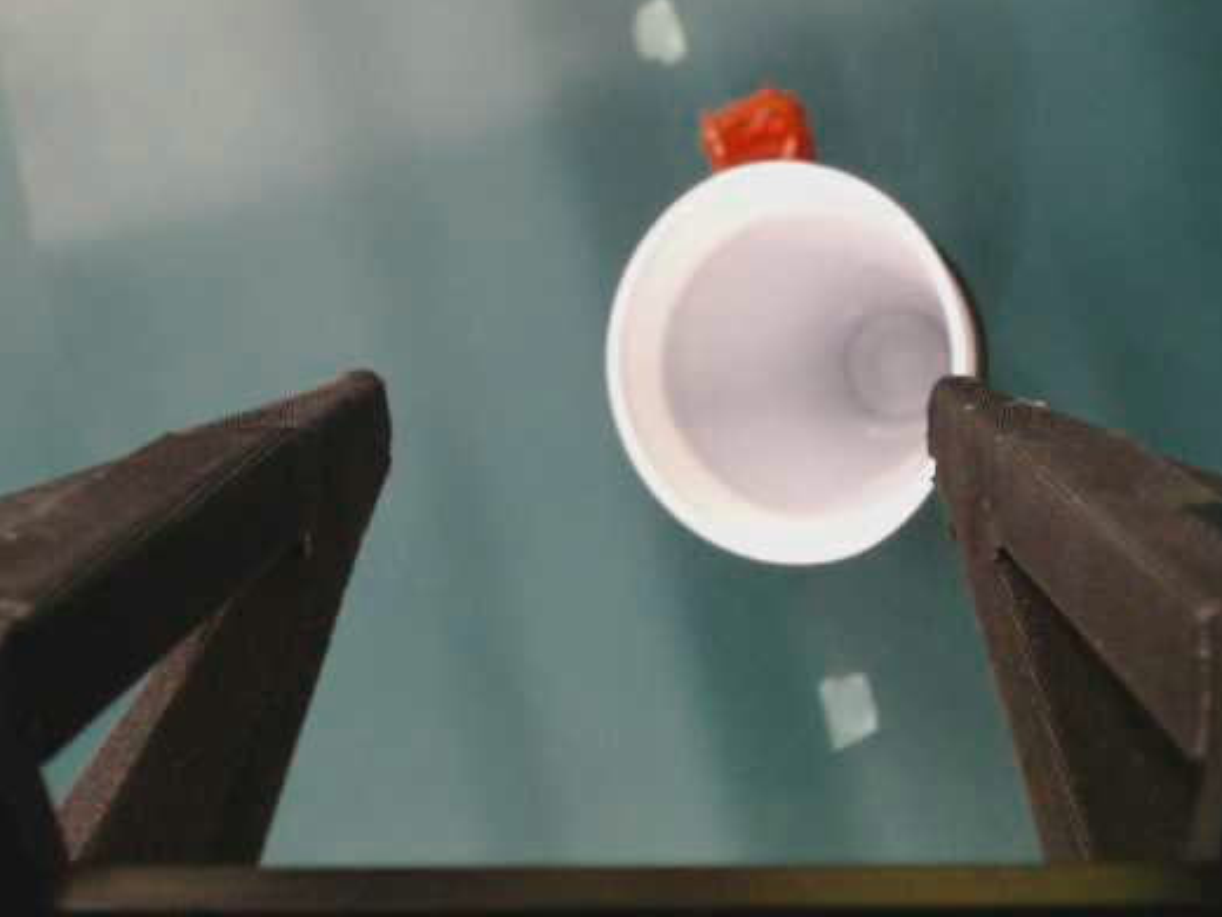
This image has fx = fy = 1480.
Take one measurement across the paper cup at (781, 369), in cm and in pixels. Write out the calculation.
Real size ≈ 8.0 cm
Opposite edges: (713, 543), (857, 178)
Apparent size = √((857 - 713)² + (543 - 178)²) = 392 px
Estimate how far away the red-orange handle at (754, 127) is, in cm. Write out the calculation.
Real size ≈ 2.4 cm
Opposite edges: (700, 133), (808, 122)
Apparent size = √((808 - 700)² + (133 - 122)²) = 109 px
Distance from the camera = focal length × real size / apparent size = 1480 × 2.4 / 109 = 32.6 cm
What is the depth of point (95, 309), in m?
0.413
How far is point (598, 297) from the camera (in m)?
0.394
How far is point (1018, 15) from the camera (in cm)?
38.3
